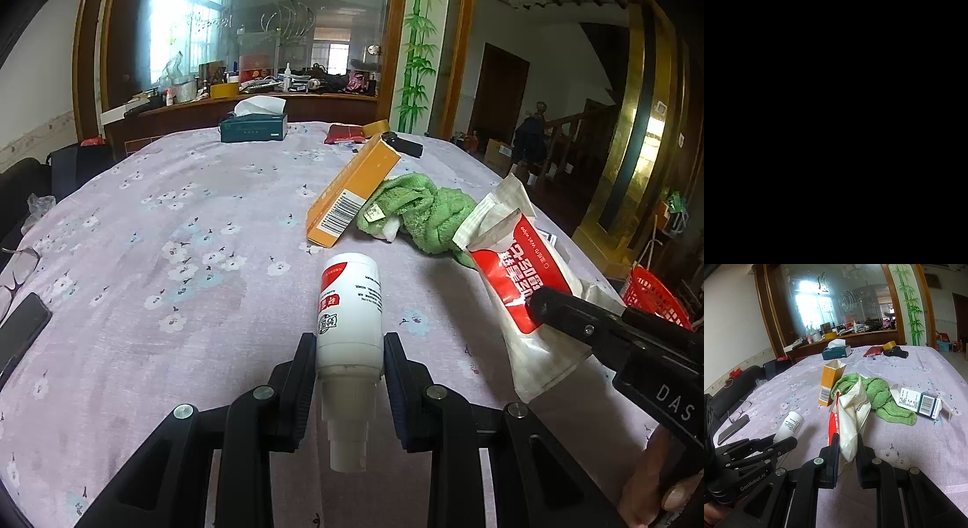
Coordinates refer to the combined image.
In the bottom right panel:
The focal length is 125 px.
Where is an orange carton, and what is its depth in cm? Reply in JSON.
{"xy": [830, 386], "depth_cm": 25.1}
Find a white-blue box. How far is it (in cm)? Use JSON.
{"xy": [920, 403], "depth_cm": 18.1}
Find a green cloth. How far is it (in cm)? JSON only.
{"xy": [878, 396], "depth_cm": 20.9}
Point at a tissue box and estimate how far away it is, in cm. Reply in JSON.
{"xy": [837, 351], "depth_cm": 61.5}
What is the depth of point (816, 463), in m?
0.073
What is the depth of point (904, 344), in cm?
79.2
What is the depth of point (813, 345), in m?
1.041
